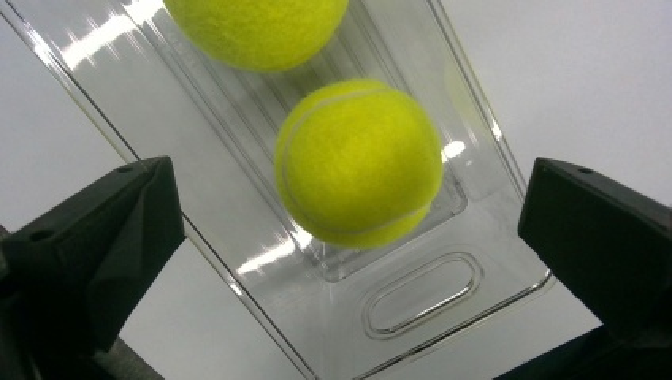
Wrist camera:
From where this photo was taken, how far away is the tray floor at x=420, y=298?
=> Roughly 5.9 in
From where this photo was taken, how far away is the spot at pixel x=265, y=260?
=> Roughly 7.6 in
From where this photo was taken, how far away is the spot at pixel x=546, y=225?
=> Roughly 3.3 in
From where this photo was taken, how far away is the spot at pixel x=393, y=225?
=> Roughly 5.0 in
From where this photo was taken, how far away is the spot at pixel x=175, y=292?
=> Roughly 7.7 in
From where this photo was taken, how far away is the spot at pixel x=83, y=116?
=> Roughly 6.5 in
